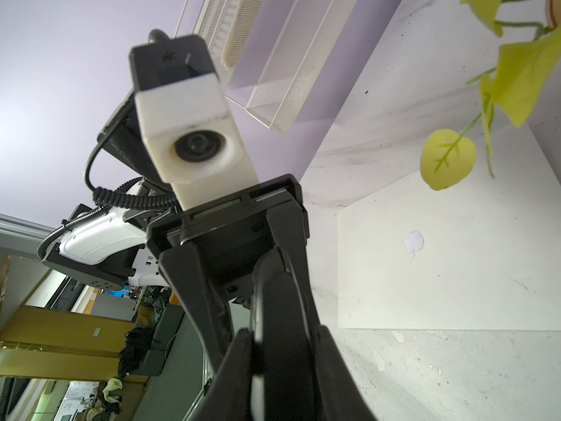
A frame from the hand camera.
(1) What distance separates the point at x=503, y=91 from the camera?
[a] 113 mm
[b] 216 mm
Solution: [a]
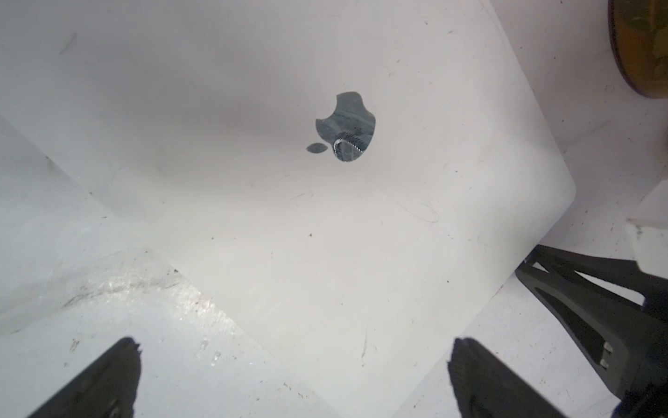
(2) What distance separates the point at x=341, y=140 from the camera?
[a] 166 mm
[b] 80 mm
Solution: [a]
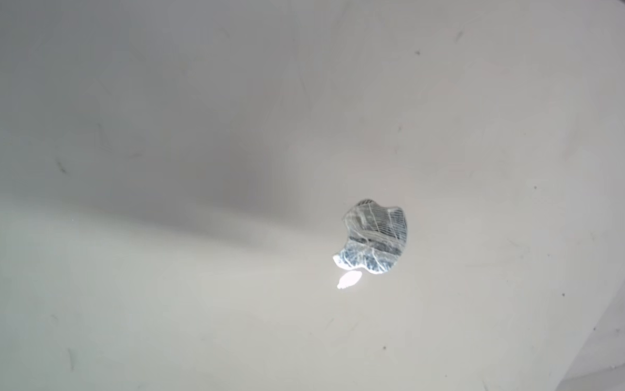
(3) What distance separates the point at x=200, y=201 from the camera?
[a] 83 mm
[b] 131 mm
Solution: [b]
